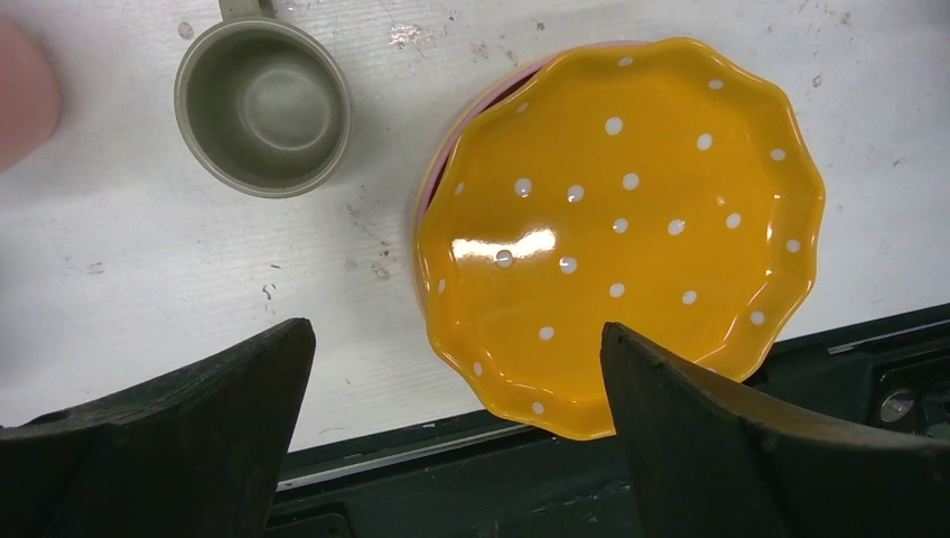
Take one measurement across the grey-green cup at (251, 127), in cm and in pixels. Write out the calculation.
True size ≈ 6.6 cm
Endpoints: (224, 183), (301, 30)
Size in the image = √((301 - 224)² + (183 - 30)²) = 171 px
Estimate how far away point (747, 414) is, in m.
0.076
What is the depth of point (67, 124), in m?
0.221
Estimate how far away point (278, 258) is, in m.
0.261
